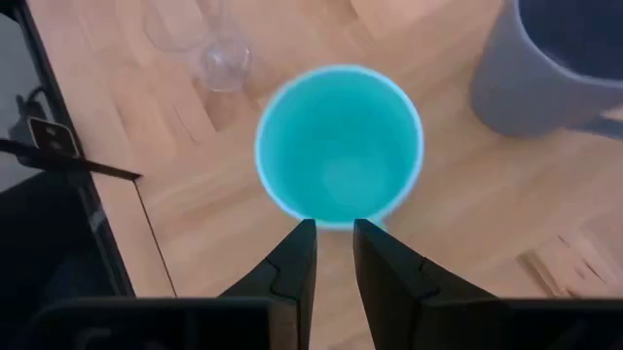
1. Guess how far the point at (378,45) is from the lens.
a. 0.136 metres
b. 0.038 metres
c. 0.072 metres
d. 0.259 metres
d. 0.259 metres
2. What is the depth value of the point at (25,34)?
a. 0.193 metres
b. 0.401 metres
b. 0.401 metres
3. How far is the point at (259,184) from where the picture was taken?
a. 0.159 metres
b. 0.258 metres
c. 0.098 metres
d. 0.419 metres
b. 0.258 metres
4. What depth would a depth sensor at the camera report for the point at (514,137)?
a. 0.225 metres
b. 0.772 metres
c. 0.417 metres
a. 0.225 metres
